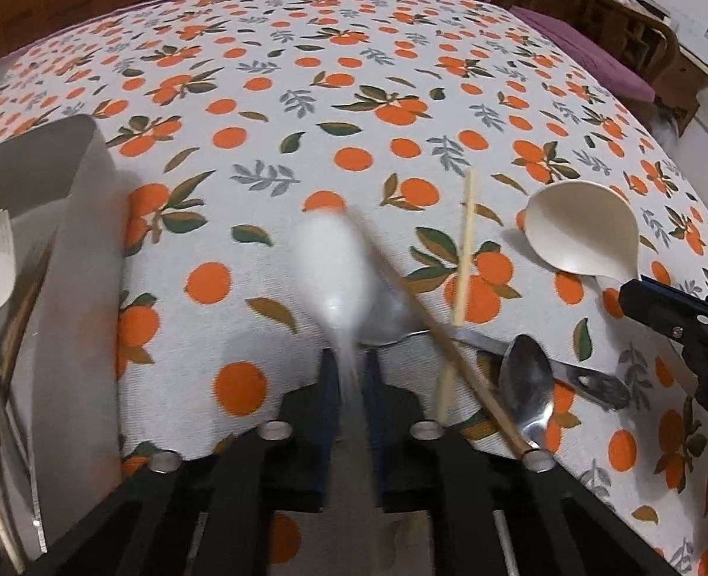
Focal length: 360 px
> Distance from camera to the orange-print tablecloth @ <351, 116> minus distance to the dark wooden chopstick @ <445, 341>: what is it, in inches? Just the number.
3.0
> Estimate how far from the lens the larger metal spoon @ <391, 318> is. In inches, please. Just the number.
5.9
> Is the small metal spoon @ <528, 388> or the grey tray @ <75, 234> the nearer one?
grey tray
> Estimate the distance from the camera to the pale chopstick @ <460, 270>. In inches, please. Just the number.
6.4
